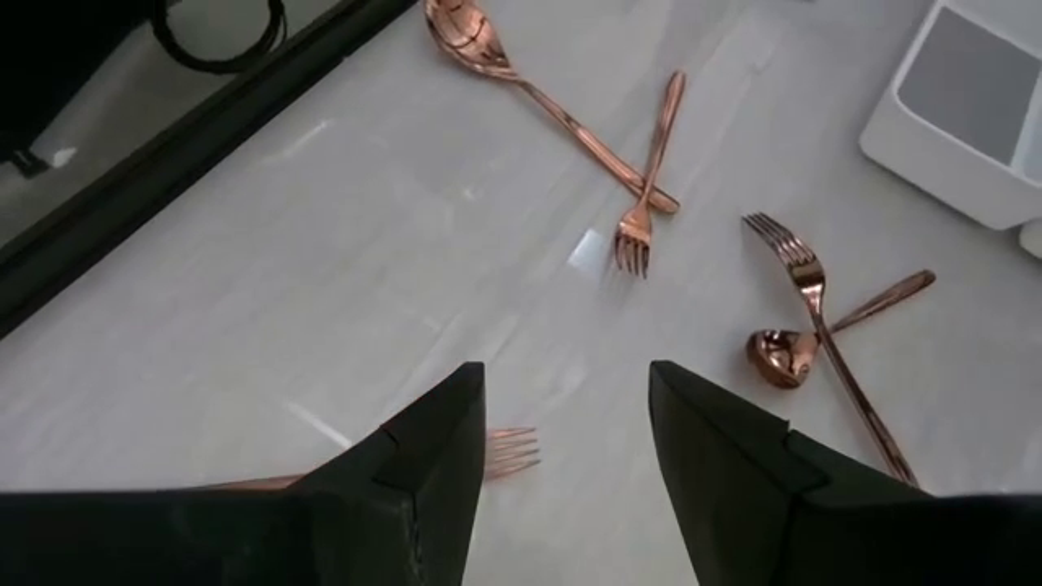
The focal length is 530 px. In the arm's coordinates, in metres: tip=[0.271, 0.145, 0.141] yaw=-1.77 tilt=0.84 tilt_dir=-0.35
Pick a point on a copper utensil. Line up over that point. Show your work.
Copper utensil: at (512, 450)
Spot straight below the gripper: (493, 488)
Gap right in the picture: about 0.008 m
Gap up in the picture: about 0.017 m
Picture right, in the arm's axes = (cos(yaw), sin(yaw)) = (cos(-1.77), sin(-1.77)) = (-0.198, -0.980)
Picture up, in the arm's axes = (-sin(yaw), cos(yaw)) = (0.980, -0.198)
Move = gap right * picture right + gap up * picture up = 0.008 * (-0.198, -0.980) + 0.017 * (0.980, -0.198) = (0.015, -0.011) m
Goal = tip + move = (0.271, 0.145) + (0.015, -0.011) = (0.286, 0.134) m
Length of the move = sqrt(0.015^2 + (-0.011)^2) = 0.019 m
Lined up already (within 0.02 m)? 0.019 < 0.02, so yes
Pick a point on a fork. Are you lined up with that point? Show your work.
Fork: at (798, 258)
Spot straight below the gripper: (493, 488)
Gap right in the picture: about 0.170 m
Gap up in the picture: about 0.126 m
Picture right, in the arm's axes = (cos(yaw), sin(yaw)) = (cos(-1.77), sin(-1.77)) = (-0.198, -0.980)
Picture up, in the arm's axes = (-sin(yaw), cos(yaw)) = (0.980, -0.198)
Move = gap right * picture right + gap up * picture up = 0.170 * (-0.198, -0.980) + 0.126 * (0.980, -0.198) = (0.090, -0.192) m
Goal = tip + move = (0.271, 0.145) + (0.090, -0.192) = (0.361, -0.047) m
Length of the move = sqrt(0.090^2 + (-0.192)^2) = 0.212 m
Lined up (within 0.02 m)? 0.212 >= 0.02, so no
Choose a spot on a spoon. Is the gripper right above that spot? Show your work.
Spoon: at (464, 34)
Spot straight below the gripper: (493, 488)
Gap right in the picture: about -0.030 m
Gap up in the picture: about 0.264 m
Picture right, in the arm's axes = (cos(yaw), sin(yaw)) = (cos(-1.77), sin(-1.77)) = (-0.198, -0.980)
Picture up, in the arm's axes = (-sin(yaw), cos(yaw)) = (0.980, -0.198)
Move = gap right * picture right + gap up * picture up = -0.030 * (-0.198, -0.980) + 0.264 * (0.980, -0.198) = (0.265, -0.023) m
Goal = tip + move = (0.271, 0.145) + (0.265, -0.023) = (0.536, 0.122) m
Length of the move = sqrt(0.265^2 + (-0.023)^2) = 0.266 m
Lined up (within 0.02 m)? 0.266 >= 0.02, so no
